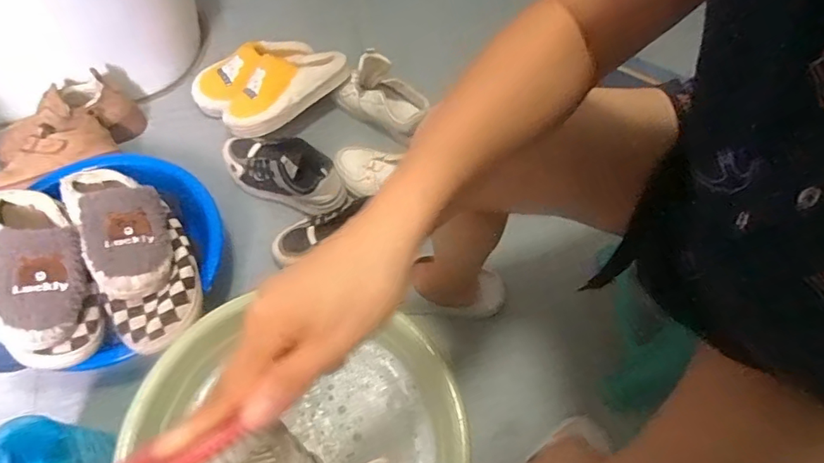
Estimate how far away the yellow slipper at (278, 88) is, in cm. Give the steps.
Opposite edges: (231, 133), (342, 53)
Physical size across the line of sight ≈ 25.2 cm
Apparent size = √((342 - 231)² + (133 - 53)²) = 137 px
Focal length ≈ 510 px
Distance = focal length · physical size / apparent size = 510 · 25.2 / 137 = 93.8 cm
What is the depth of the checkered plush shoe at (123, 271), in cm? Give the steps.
Opposite edges: (89, 169), (167, 346)
Physical size across the line of sight ≈ 27.5 cm
Apparent size = √((167 - 89)² + (346 - 169)²) = 193 px
Distance = focal length · physical size / apparent size = 510 · 27.5 / 193 = 72.7 cm
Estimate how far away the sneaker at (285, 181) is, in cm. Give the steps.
Opposite edges: (222, 150), (348, 194)
Physical size across the line of sight ≈ 23.3 cm
Apparent size = √((348 - 222)² + (194 - 150)²) = 133 px
Distance = focal length · physical size / apparent size = 510 · 23.3 / 133 = 89.3 cm
